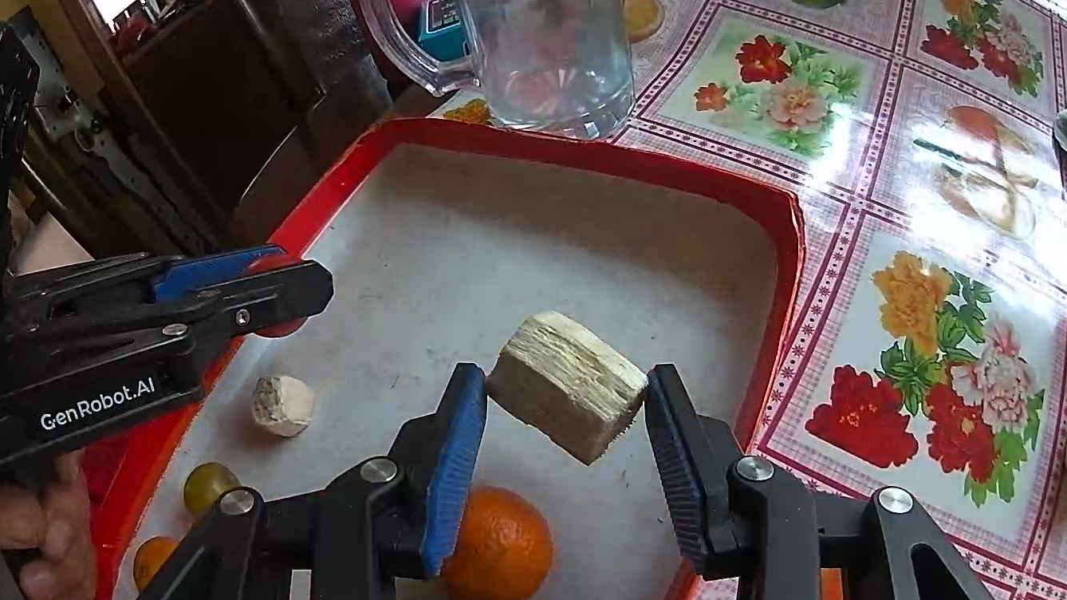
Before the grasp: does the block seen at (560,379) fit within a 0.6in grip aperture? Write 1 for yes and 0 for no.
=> 0
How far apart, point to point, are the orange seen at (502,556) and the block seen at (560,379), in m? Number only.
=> 0.049
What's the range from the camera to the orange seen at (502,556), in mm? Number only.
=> 103
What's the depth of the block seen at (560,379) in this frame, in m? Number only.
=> 0.107
